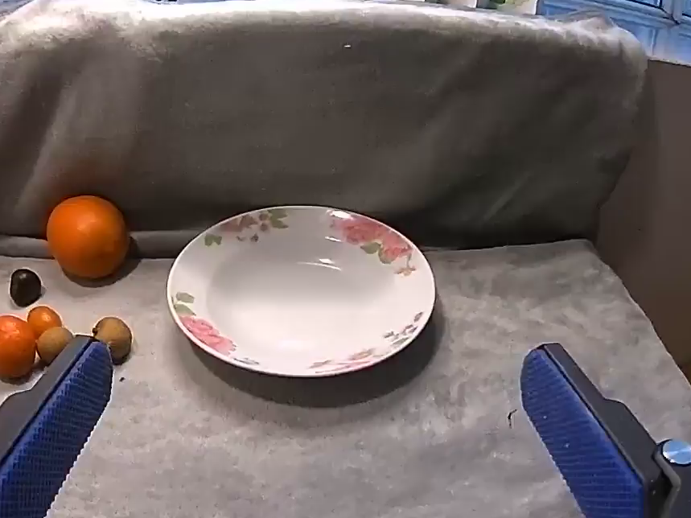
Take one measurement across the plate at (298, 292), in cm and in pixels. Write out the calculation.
Real size ~ 17.8 cm
Opposite edges: (167, 291), (434, 291)
Apparent size = 434 - 167 = 267 px
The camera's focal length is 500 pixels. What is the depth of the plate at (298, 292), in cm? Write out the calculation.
Distance = focal length * real size / apparent size = 500 * 17.8 / 267 = 33.3 cm
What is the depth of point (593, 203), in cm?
39.7
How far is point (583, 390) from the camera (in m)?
0.08
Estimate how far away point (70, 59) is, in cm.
32.7
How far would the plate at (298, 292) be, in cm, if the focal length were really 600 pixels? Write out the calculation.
Distance = focal length * real size / apparent size = 600 * 17.8 / 267 = 40.0 cm
